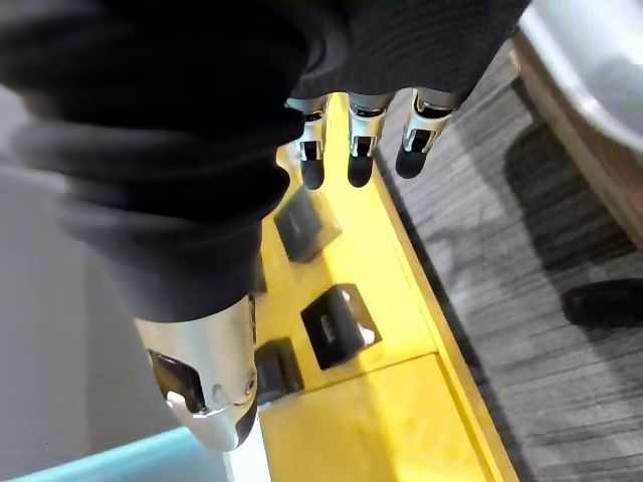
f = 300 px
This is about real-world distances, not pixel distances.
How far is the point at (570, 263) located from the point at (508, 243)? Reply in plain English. A string stretched from the point at (570, 263) to the point at (508, 243) would measure 9.4 centimetres.
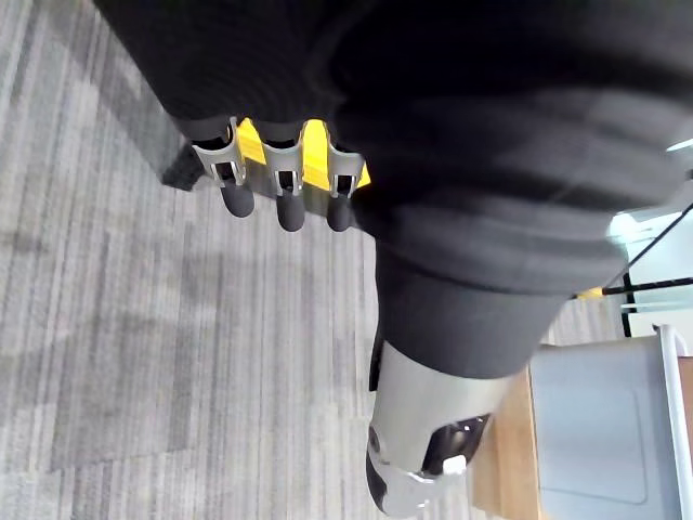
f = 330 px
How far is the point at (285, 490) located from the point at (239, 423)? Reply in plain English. A string stretched from the point at (285, 490) to the point at (239, 423) would measure 16.0 centimetres.
